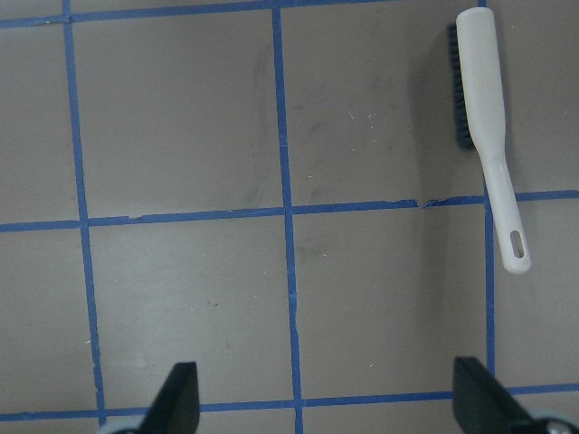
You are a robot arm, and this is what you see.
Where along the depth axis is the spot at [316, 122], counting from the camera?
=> 48.8 cm
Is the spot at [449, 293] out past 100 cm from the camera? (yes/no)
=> no
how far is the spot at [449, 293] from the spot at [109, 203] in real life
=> 42.0 cm
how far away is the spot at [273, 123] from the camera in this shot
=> 48.9 cm
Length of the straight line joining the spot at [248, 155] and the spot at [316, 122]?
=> 8.8 cm
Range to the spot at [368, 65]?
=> 48.2 cm
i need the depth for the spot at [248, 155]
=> 49.2 cm
